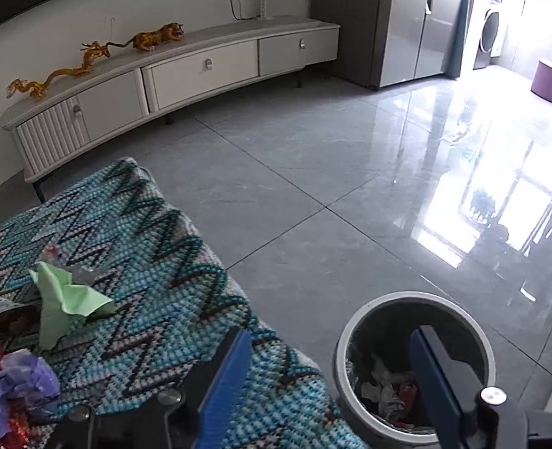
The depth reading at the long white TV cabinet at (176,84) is 136.1 centimetres.
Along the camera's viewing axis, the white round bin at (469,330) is 44.0 centimetres out.
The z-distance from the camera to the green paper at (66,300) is 22.6 centimetres.
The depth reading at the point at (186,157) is 131.8 centimetres.
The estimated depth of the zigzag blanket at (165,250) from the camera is 30.0 centimetres.
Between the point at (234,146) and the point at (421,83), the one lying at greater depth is the point at (421,83).
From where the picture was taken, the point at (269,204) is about 107.9 centimetres away.
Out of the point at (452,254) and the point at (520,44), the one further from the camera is the point at (520,44).
